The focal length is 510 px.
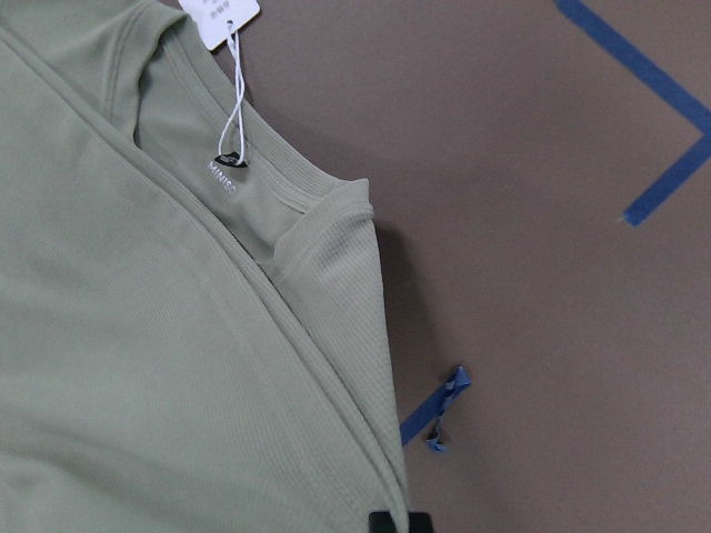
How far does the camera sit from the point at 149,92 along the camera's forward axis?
31.5cm

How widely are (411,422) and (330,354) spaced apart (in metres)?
0.092

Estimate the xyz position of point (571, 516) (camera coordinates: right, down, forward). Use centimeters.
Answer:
(11.1, 13.1, 26.5)

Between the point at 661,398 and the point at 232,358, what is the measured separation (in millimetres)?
216

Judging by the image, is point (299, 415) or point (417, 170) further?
point (417, 170)

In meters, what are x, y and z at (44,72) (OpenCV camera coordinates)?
(-0.202, -0.125, 0.331)

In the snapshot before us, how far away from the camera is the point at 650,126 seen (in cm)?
25.3

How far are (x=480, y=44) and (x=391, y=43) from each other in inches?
1.86

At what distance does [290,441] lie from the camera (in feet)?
0.742

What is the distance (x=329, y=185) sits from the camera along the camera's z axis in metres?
0.275

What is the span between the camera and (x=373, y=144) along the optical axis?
284 millimetres

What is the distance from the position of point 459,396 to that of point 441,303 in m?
0.051

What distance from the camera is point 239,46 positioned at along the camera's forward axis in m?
0.302

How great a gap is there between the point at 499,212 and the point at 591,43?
0.095 metres

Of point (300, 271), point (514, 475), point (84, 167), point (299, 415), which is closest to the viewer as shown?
point (299, 415)

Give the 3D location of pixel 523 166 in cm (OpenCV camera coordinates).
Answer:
(8.7, -5.1, 26.7)

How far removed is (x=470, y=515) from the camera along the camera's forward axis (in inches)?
10.92

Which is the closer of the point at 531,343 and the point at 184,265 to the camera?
the point at 531,343

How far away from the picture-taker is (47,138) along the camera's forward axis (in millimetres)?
328

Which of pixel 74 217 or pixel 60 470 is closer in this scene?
pixel 60 470

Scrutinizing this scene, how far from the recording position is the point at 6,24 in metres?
0.337

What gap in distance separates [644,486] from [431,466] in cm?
10.6

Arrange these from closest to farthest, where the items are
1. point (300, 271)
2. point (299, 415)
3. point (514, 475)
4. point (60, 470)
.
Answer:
1. point (299, 415)
2. point (300, 271)
3. point (514, 475)
4. point (60, 470)
